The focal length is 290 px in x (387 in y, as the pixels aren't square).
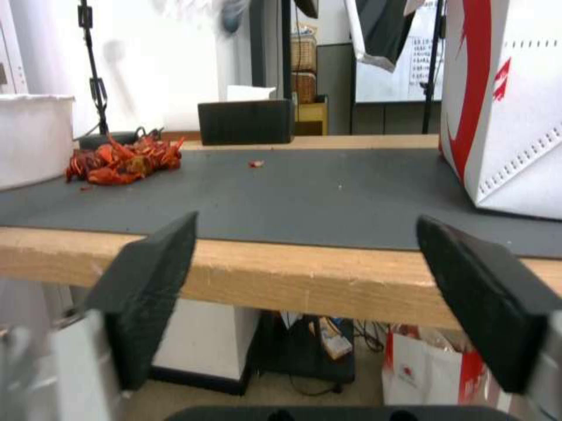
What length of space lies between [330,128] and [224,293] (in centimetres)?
259.5

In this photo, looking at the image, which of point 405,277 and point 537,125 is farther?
point 537,125

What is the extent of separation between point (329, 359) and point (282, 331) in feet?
0.759

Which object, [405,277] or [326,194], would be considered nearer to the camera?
[405,277]

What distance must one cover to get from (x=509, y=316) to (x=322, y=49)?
8.946ft

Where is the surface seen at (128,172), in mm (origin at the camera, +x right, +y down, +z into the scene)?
(-222, -44, 408)

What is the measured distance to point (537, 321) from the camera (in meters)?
0.071

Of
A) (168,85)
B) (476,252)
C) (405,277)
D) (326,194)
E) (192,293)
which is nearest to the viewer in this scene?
(476,252)

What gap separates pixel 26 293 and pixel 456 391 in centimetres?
135.5

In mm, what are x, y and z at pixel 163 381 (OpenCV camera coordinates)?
(-492, 529, 1173)

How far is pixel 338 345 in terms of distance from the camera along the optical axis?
115.0 centimetres

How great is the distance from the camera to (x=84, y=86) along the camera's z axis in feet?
3.150

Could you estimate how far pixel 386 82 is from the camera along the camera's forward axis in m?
2.263

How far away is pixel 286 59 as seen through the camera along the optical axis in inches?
50.83

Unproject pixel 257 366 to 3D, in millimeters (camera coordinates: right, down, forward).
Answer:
(-95, 471, 1147)

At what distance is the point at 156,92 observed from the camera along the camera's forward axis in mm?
895

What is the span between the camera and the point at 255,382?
1.149 meters

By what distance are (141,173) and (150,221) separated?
18.1 centimetres

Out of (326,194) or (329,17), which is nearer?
(326,194)

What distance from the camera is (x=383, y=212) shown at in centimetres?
25.7

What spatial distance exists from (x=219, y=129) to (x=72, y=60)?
0.645m

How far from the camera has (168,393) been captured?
112.8 centimetres

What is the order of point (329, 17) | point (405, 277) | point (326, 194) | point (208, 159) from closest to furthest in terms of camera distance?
point (405, 277), point (326, 194), point (208, 159), point (329, 17)
